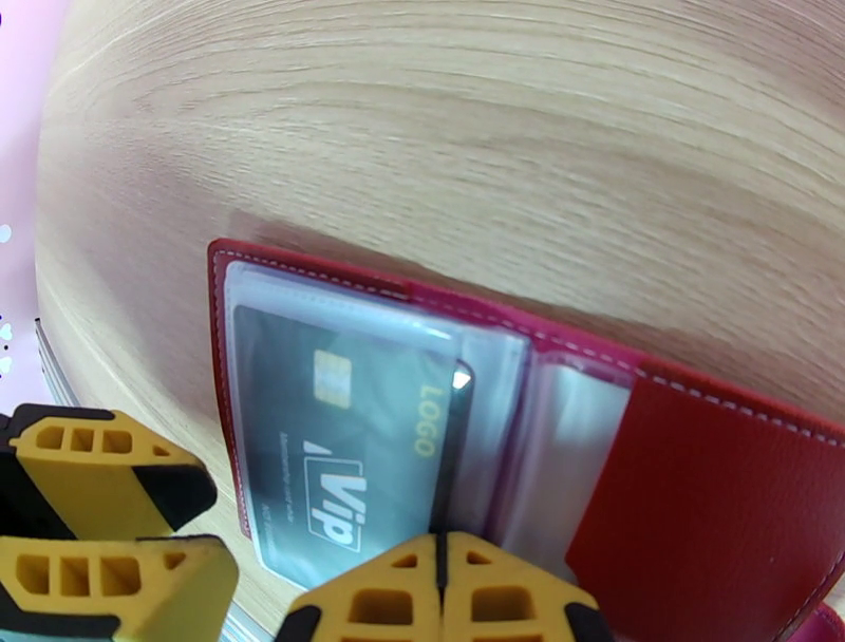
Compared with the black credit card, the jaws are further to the right in the image.
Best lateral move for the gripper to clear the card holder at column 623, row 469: left.
